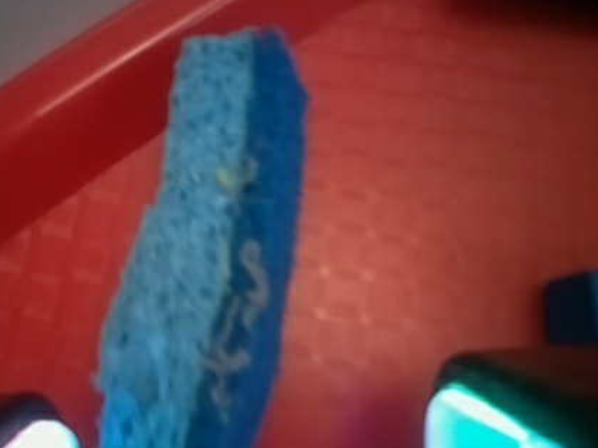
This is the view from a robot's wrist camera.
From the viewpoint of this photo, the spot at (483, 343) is 10 centimetres away.
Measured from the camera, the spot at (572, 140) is 11 centimetres away.
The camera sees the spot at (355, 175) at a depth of 11 centimetres.
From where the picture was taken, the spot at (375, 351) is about 10 centimetres away.
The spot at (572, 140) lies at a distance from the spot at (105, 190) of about 11 centimetres.
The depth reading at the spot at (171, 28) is 10 centimetres.
